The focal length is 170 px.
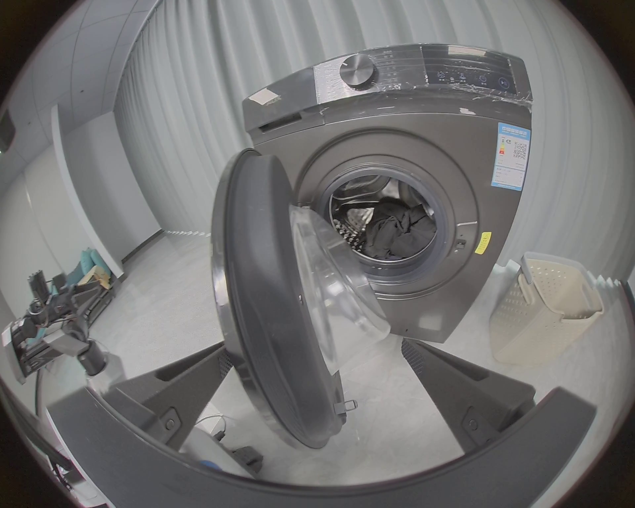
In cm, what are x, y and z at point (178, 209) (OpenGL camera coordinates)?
(-183.2, 58.2, -183.0)

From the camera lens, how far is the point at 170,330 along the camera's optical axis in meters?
0.836

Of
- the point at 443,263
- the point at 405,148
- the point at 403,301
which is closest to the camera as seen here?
the point at 405,148

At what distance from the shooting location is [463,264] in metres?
0.319

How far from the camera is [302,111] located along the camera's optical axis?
0.908 feet

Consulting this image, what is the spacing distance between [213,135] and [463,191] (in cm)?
146.6

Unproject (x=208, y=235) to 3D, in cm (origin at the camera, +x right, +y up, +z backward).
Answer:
(-135.1, 22.5, -189.3)

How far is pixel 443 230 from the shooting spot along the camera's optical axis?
30.5 cm

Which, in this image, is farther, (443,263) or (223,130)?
(223,130)

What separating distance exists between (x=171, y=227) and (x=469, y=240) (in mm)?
3464

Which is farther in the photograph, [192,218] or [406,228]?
[192,218]

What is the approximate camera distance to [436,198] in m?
0.279

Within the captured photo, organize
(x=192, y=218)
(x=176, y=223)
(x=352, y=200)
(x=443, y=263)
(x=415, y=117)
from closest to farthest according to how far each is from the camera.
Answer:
(x=415, y=117) < (x=443, y=263) < (x=352, y=200) < (x=192, y=218) < (x=176, y=223)

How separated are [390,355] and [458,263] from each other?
0.436 m

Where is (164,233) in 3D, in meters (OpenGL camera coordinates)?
(-3.030, 0.386, -2.675)

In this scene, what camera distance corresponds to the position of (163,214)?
215.3 cm

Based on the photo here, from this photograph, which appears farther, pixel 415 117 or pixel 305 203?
pixel 305 203

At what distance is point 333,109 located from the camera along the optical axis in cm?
25.4

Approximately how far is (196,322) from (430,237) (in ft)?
4.065

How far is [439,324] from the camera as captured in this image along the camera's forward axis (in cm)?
46.2

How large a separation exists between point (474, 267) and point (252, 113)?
62.4cm

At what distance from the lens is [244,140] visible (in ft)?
3.040

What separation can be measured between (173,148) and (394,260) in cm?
206.4
